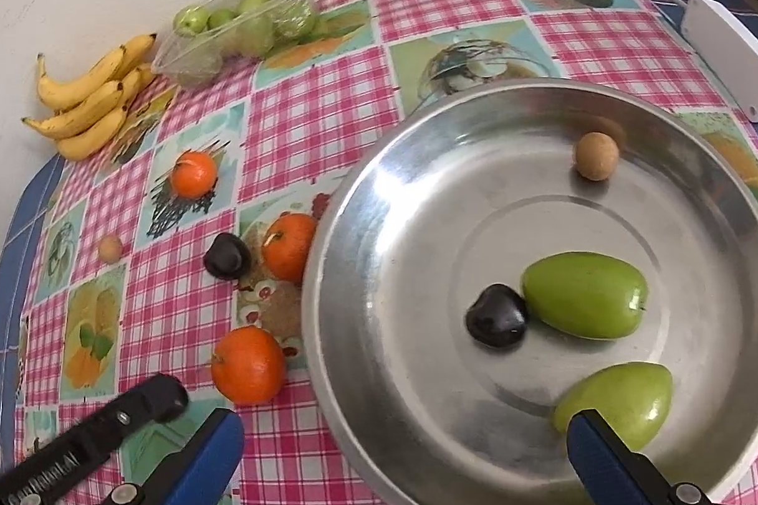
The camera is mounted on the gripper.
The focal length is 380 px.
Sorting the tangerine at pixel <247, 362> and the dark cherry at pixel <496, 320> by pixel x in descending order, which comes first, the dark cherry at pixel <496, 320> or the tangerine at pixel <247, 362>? the dark cherry
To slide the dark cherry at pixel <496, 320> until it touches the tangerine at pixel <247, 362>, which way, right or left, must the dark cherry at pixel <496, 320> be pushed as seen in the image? left
